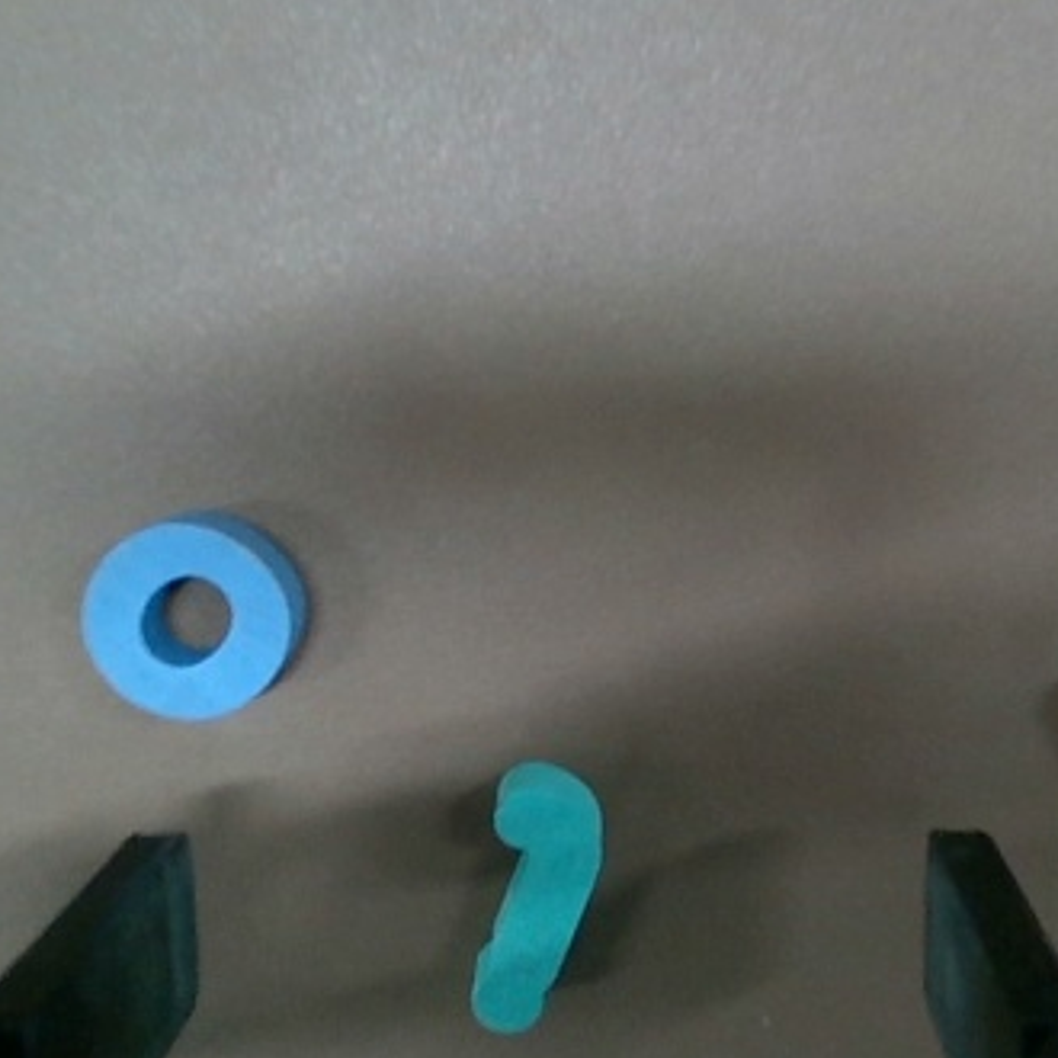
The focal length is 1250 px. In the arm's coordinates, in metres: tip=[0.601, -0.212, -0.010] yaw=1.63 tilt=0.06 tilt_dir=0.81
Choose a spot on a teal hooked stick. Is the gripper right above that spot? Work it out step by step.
Teal hooked stick: pixel (537, 892)
Where the gripper would land: (563, 859)
Offset right in the picture ≈ -0.003 m
Offset up in the picture ≈ -0.001 m
Picture right, in the arm's axes = (cos(yaw), sin(yaw)) = (cos(1.63), sin(1.63)) = (-0.059, 0.998)
Picture up, in the arm's axes = (-sin(yaw), cos(yaw)) = (-0.998, -0.059)
Move = offset right × picture right + offset up × picture up = -0.003 × (-0.059, 0.998) + (-0.001) × (-0.998, -0.059) = (0.001, -0.003) m
Goal = tip + move = (0.601, -0.212) + (0.001, -0.003) = (0.602, -0.215) m
Length of the move = √(0.001² + (-0.003)²) = 0.003 m
Lined up (within 0.02 m)? 0.003 < 0.02, so yes
